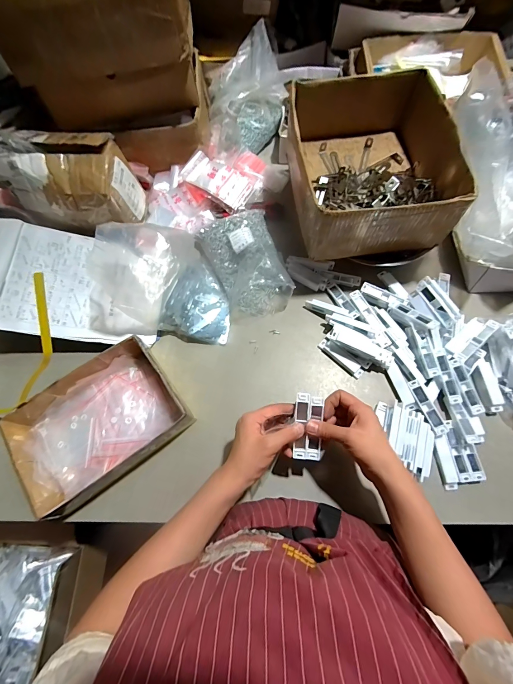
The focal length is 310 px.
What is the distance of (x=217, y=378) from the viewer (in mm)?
581

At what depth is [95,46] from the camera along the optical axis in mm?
508

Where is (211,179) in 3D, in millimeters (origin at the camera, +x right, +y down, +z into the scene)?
(-98, -351, 676)

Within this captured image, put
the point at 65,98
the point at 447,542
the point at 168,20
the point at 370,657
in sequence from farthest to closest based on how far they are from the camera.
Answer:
the point at 65,98 > the point at 168,20 > the point at 447,542 > the point at 370,657

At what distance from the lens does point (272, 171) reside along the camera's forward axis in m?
0.736

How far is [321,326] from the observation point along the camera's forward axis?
0.605 meters

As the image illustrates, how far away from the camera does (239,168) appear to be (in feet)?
2.320

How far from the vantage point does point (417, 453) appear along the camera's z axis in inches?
19.55

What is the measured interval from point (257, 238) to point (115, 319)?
0.313m

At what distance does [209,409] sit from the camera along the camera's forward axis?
560 mm

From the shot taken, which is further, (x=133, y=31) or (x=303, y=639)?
(x=133, y=31)

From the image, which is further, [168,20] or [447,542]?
[168,20]

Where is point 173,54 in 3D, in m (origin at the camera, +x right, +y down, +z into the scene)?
(-0.141, -0.487, 0.530)

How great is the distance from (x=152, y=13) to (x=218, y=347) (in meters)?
0.534

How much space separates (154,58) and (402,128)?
0.479 meters

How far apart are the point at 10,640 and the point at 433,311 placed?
37.04 inches

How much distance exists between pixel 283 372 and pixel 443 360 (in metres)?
0.274

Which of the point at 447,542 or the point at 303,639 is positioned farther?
the point at 447,542

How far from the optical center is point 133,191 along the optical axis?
2.120 ft

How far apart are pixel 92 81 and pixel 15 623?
985 millimetres

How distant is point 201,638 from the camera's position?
210 millimetres

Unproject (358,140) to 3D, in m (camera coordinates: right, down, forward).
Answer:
(0.213, -0.420, 0.656)

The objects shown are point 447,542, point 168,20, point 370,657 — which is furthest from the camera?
point 168,20
